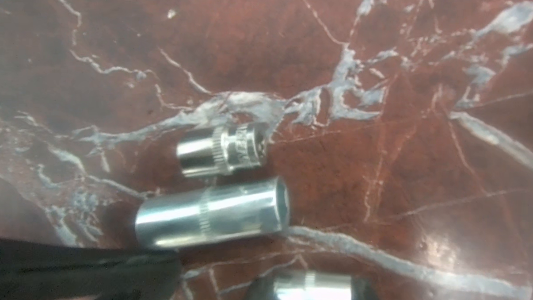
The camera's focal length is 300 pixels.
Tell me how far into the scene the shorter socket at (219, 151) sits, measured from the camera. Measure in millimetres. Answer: 104 mm
